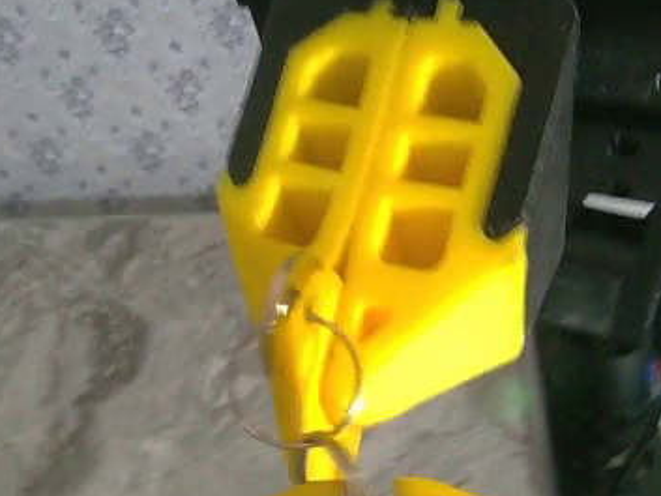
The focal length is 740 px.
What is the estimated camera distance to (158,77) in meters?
0.742

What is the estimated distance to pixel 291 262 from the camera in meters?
0.105

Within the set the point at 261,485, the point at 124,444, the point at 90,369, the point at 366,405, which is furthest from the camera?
the point at 90,369

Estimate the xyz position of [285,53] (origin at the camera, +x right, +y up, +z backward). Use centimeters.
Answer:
(-0.8, 3.3, -12.4)

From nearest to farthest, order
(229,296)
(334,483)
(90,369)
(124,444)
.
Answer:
(334,483)
(124,444)
(90,369)
(229,296)

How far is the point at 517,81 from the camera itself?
0.357 ft

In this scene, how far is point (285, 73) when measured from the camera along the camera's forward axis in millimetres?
123

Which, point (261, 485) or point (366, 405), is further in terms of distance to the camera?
point (261, 485)

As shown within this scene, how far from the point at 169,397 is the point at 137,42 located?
0.370 metres

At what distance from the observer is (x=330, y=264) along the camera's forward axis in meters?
0.109

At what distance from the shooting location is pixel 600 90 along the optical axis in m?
0.145

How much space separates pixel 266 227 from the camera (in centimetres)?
11.7

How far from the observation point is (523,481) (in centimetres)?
43.7

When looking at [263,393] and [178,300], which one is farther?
[178,300]

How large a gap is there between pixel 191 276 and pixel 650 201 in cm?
52.7

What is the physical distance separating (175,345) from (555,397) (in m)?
0.287

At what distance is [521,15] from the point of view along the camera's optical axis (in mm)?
112

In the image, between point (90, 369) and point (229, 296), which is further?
point (229, 296)

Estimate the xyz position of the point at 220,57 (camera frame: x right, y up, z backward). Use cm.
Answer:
(-10.7, 18.6, -72.0)

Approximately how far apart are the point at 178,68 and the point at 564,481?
0.526 m

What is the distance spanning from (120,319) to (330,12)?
52.4 centimetres

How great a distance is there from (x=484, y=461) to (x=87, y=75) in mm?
548

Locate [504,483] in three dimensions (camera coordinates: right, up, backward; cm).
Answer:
(10.5, -14.2, -43.8)
